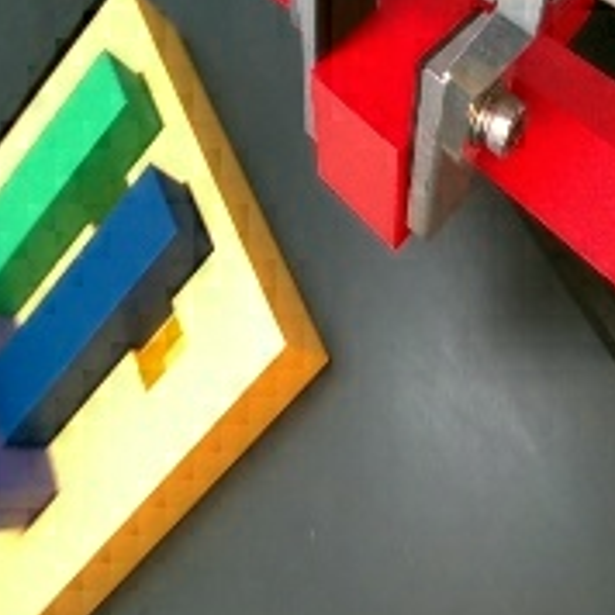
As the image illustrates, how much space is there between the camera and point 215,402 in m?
0.278

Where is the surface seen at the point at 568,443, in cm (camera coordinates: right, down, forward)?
(12.3, 4.8, 24.9)

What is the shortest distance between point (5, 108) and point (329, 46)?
422 millimetres

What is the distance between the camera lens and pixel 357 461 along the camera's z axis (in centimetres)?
29.6

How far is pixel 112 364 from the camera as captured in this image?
0.312 meters

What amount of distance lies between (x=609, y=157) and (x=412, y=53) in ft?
0.178

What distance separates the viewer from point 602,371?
24.6 centimetres

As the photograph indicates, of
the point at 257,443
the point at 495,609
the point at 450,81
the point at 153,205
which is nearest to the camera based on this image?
the point at 450,81

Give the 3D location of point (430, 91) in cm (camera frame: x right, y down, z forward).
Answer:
(2.7, -3.5, 11.5)

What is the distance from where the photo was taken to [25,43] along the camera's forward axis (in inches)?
17.66

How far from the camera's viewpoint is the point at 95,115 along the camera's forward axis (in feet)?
1.010

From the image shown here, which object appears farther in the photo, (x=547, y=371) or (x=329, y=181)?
(x=547, y=371)

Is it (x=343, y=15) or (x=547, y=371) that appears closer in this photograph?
(x=343, y=15)

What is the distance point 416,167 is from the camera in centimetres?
13.0

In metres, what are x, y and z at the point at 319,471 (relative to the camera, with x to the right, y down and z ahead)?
(0.007, 0.068, 0.306)

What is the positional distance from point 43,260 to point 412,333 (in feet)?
0.741

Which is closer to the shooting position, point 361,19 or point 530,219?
point 361,19

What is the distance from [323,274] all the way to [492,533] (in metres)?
0.139

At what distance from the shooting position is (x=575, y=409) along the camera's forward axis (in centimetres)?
25.0

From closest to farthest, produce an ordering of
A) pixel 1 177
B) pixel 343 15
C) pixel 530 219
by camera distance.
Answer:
1. pixel 343 15
2. pixel 530 219
3. pixel 1 177

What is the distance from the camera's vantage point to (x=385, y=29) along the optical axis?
14.7 cm

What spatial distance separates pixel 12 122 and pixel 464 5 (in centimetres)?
44.8

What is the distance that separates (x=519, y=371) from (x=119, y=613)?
26.9 cm
